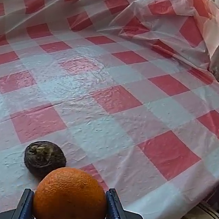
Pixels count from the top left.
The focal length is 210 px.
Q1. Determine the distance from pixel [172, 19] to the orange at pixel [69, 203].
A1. About 17.5 in, straight-line.

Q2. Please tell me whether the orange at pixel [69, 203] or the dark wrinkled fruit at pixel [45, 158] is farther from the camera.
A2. Farther: the dark wrinkled fruit

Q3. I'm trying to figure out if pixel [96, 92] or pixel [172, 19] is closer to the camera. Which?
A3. Pixel [96, 92] is closer to the camera.

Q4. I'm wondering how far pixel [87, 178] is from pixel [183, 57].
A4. Around 15.4 in.

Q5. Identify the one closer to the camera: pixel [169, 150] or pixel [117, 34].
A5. I'd say pixel [169, 150].

